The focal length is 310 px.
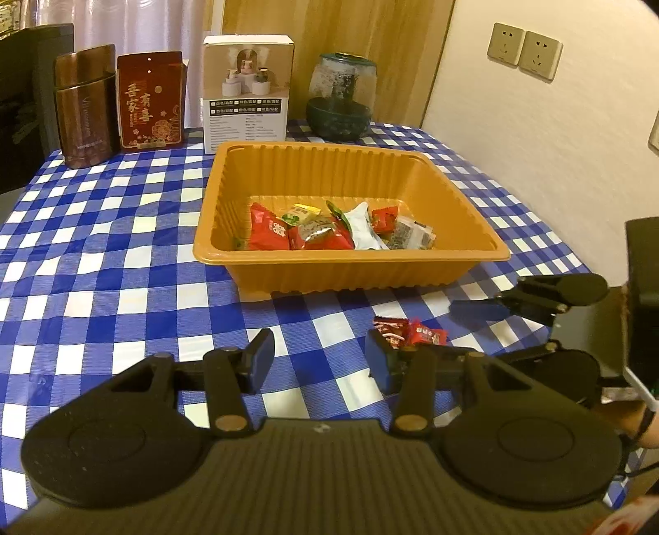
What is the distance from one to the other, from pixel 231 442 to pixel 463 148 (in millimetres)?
720

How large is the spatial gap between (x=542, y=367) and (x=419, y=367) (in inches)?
4.58

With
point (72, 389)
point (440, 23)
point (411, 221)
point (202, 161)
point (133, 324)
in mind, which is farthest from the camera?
point (440, 23)

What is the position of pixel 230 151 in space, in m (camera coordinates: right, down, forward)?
(-0.106, -0.127, 0.331)

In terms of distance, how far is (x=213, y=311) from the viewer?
23.8 cm

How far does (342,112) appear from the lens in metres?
0.499

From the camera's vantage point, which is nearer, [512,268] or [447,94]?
[512,268]

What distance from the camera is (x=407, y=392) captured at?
2.84 inches

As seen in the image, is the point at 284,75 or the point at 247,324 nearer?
the point at 247,324

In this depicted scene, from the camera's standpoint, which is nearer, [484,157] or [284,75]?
[284,75]

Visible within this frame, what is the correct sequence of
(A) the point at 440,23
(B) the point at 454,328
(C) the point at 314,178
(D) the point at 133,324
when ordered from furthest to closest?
1. (A) the point at 440,23
2. (C) the point at 314,178
3. (B) the point at 454,328
4. (D) the point at 133,324

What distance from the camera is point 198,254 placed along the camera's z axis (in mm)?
192

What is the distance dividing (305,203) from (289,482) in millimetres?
350

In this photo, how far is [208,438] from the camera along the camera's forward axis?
54 millimetres

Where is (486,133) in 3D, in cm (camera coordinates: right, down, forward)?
(35.1, -27.0, 54.6)

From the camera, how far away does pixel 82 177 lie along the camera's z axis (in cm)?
35.0

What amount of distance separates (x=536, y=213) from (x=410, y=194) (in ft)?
0.976

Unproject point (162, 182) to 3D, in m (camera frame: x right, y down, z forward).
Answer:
(-0.214, -0.105, 0.367)

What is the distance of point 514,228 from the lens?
0.422m

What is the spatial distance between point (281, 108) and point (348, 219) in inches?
9.37

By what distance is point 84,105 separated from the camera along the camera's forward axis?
1.024 feet

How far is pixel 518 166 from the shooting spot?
0.491 m

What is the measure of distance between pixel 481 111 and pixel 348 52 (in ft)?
1.011
